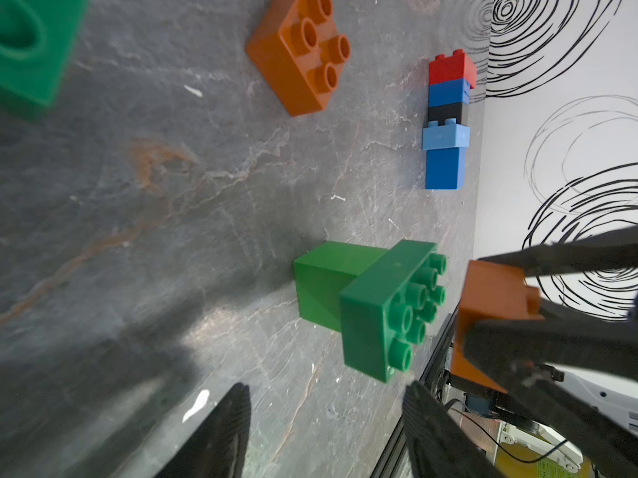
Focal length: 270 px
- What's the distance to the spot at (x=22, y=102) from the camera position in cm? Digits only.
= 5.1
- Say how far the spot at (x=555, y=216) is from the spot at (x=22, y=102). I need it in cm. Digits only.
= 73.8
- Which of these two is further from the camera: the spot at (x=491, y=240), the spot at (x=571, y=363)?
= spot at (x=491, y=240)
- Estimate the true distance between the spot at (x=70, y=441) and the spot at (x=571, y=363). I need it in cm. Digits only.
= 13.6
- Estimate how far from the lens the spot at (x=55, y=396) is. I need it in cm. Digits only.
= 7.0
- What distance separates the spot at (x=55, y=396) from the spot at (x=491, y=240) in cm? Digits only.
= 73.2
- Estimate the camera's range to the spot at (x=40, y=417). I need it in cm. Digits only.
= 6.8
